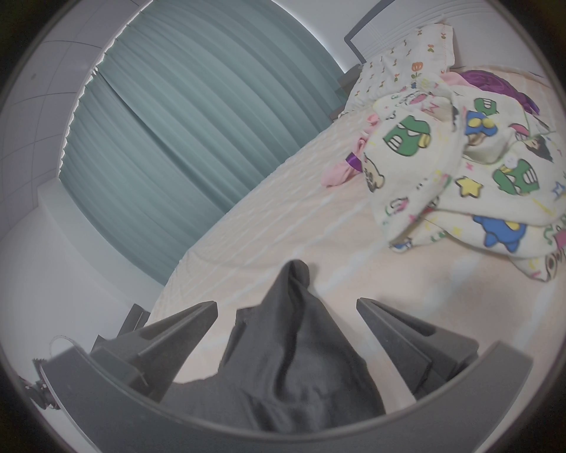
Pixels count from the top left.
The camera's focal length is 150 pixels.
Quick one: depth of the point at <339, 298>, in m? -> 0.135 m.
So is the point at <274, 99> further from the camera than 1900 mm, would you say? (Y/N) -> N.
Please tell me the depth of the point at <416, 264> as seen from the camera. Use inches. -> 4.0 in.
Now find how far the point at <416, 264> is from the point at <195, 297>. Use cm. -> 48.8 cm.
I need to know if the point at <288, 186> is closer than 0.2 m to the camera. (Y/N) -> N.
